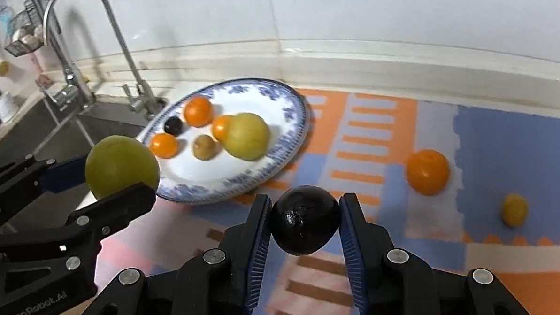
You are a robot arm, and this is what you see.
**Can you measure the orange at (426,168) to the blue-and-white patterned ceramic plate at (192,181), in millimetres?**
231

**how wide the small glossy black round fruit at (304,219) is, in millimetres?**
29

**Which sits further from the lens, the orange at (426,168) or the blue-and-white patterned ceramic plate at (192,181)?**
blue-and-white patterned ceramic plate

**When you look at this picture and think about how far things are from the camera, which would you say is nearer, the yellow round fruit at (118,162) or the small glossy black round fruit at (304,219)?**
small glossy black round fruit

